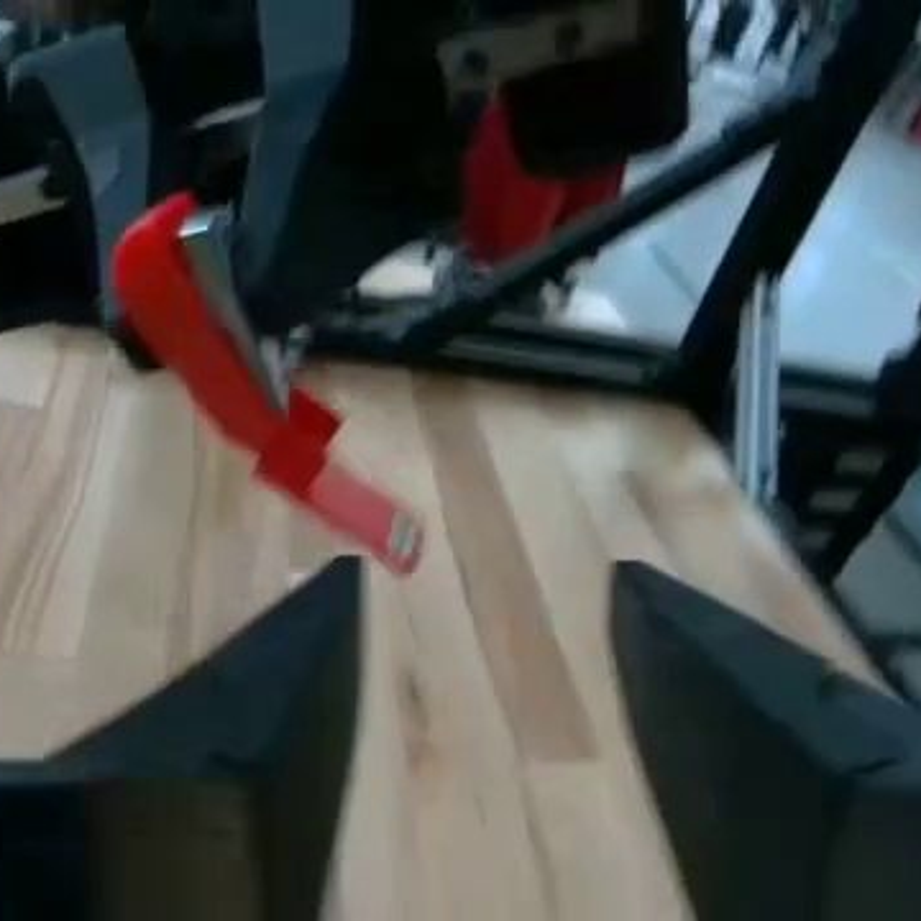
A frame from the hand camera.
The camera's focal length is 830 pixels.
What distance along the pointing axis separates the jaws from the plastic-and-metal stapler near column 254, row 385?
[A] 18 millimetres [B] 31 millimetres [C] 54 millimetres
[B] 31 millimetres
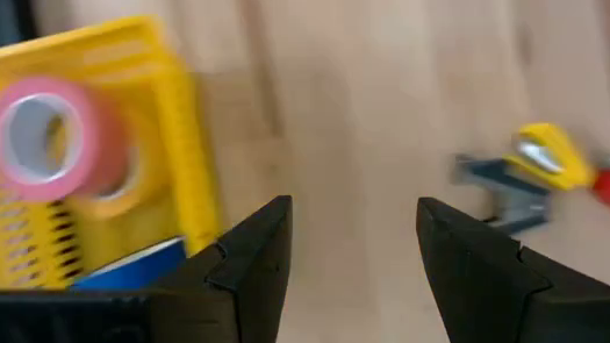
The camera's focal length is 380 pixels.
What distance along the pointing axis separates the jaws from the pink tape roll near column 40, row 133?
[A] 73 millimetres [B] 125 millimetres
[A] 73 millimetres
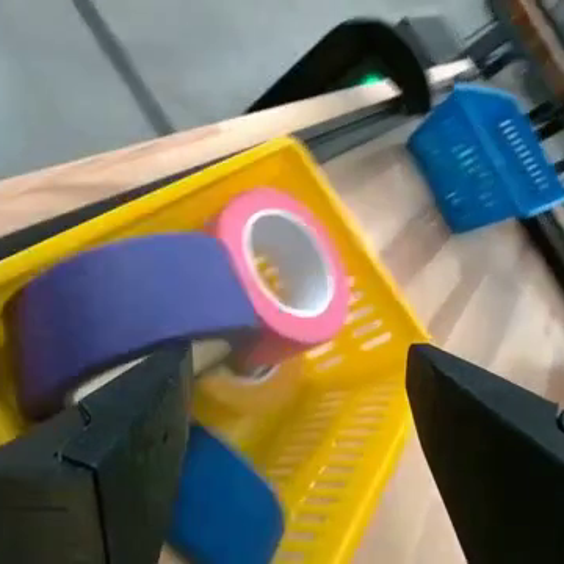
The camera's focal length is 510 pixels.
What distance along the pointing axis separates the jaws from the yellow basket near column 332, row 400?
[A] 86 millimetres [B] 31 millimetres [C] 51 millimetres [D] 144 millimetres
[A] 86 millimetres
